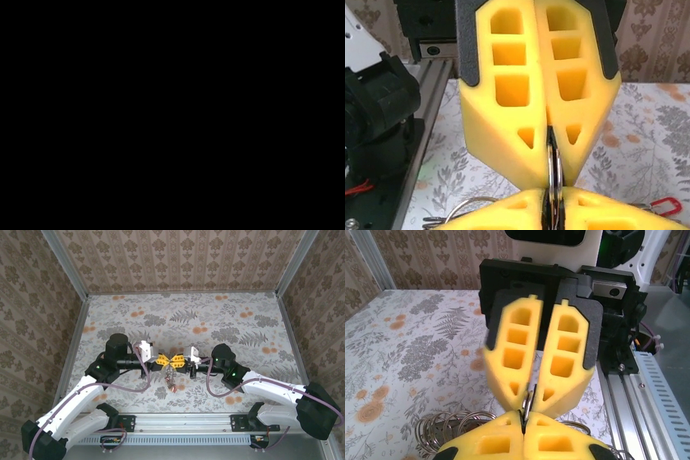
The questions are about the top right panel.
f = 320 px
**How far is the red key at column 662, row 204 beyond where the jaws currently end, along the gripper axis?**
0.226 meters.

